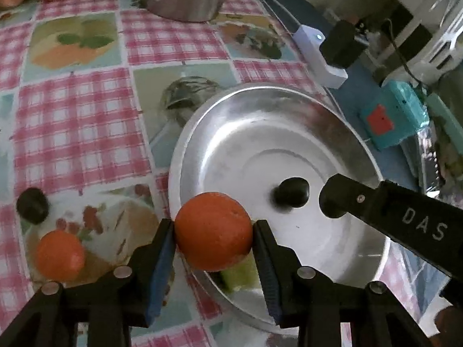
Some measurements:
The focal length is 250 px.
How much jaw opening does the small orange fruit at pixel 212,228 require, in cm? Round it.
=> 4cm
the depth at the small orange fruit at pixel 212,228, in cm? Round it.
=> 11cm
